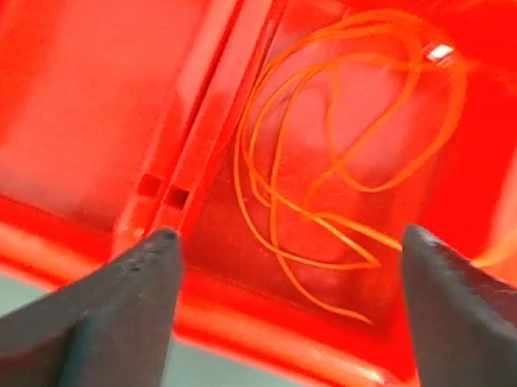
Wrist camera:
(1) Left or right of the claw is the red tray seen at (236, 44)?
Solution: Left.
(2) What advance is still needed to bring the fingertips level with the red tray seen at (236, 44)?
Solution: 2.8 in.
